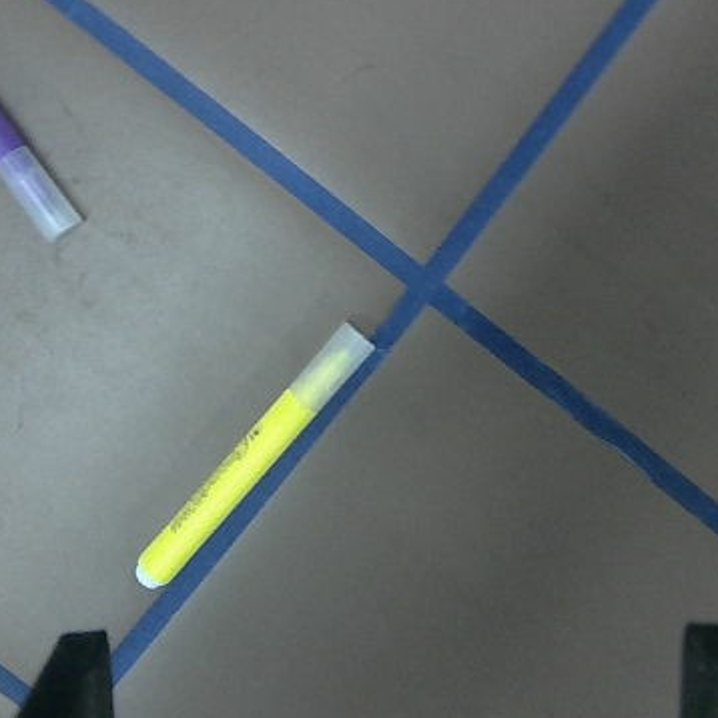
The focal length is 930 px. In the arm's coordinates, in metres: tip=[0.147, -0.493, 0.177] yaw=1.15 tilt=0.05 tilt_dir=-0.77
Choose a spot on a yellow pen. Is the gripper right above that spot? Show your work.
Yellow pen: pixel (345, 349)
Going straight down, the gripper lands at: (362, 394)
Offset right in the picture: about -0.006 m
Offset up in the picture: about 0.017 m
Picture right, in the arm's axes = (cos(yaw), sin(yaw)) = (cos(1.15), sin(1.15)) = (0.408, 0.913)
Picture up, in the arm's axes = (-sin(yaw), cos(yaw)) = (-0.913, 0.408)
Move = offset right * picture right + offset up * picture up = -0.006 * (0.408, 0.913) + 0.017 * (-0.913, 0.408) = (-0.018, 0.001) m
Goal = tip + move = (0.147, -0.493) + (-0.018, 0.001) = (0.129, -0.492) m
Length of the move = sqrt((-0.018)^2 + 0.001^2) = 0.018 m
Lined up (within 0.02 m)? 0.018 < 0.02, so yes
